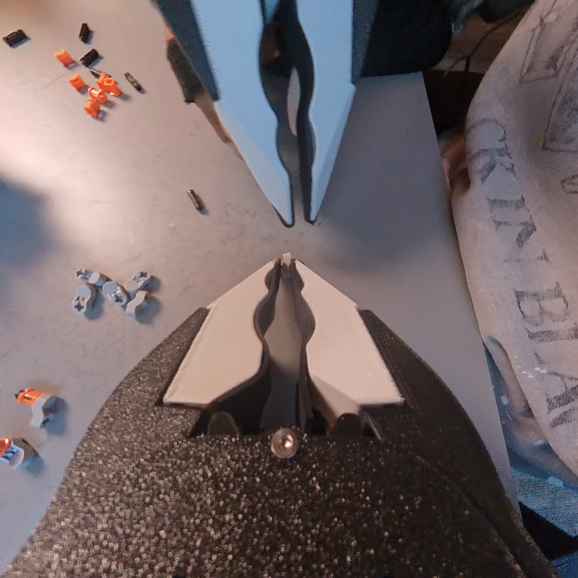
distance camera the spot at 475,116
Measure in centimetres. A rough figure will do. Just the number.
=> 18
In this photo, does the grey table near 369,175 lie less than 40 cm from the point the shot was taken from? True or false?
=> true
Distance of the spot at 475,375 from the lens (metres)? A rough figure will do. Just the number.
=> 0.15
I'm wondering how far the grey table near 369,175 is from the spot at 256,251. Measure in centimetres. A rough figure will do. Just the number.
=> 11
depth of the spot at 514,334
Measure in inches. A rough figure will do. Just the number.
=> 6
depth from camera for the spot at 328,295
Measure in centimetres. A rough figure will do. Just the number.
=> 11
